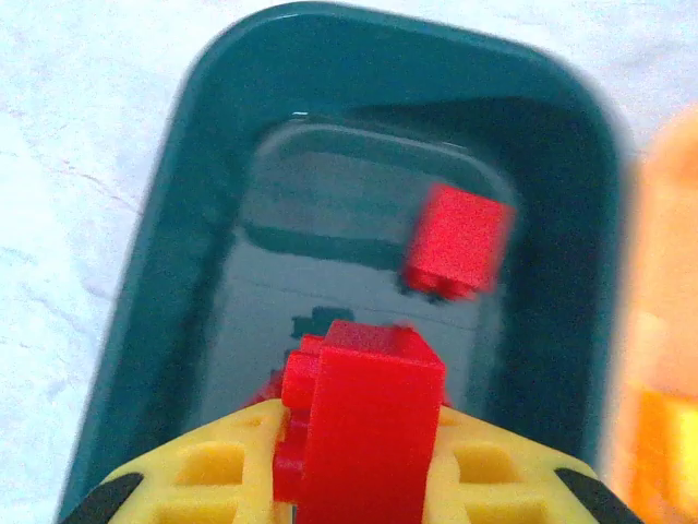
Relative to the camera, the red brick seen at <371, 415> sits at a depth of 0.06 metres.
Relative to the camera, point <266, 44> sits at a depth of 0.17 metres.
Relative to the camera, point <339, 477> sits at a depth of 0.06 metres.
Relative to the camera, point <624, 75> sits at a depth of 0.23 metres.
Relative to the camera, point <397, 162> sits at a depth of 0.21 metres.
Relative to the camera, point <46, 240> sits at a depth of 0.20 metres.
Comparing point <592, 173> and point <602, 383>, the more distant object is point <592, 173>.
